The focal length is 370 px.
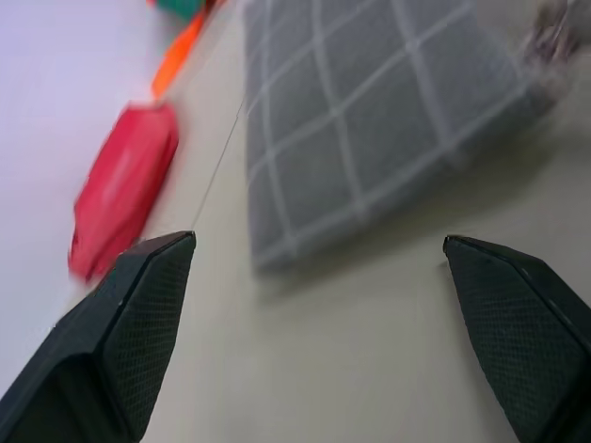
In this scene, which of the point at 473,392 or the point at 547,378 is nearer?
the point at 547,378

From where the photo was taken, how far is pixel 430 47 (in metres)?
0.102

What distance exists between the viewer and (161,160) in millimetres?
356

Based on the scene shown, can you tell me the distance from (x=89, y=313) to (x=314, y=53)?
11.8cm

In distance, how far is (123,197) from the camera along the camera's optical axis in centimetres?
35.7

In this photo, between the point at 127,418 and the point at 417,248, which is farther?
the point at 417,248

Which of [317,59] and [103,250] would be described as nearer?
[317,59]

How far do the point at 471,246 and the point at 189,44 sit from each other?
1.880 feet

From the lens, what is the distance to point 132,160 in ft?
1.270

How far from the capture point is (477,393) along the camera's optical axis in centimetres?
8.7

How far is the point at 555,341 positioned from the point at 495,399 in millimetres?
34

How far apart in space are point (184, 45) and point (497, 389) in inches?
23.64

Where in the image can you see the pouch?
[372,101]

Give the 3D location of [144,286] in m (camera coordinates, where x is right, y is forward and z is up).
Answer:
(-0.028, 0.067, -0.012)

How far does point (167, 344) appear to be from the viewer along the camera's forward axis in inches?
3.13

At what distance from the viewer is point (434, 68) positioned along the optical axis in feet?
0.325

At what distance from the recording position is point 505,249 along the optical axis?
8.1 centimetres

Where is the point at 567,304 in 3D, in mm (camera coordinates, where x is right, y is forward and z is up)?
(47, 63, -14)
